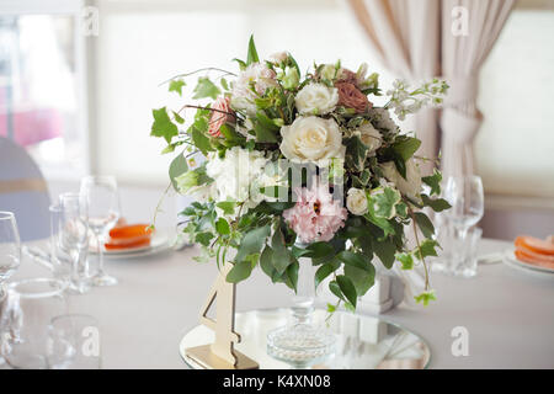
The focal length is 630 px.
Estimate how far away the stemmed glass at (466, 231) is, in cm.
164.0
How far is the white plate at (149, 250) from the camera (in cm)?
168.6
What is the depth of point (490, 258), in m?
1.781
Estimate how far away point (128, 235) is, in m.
1.688
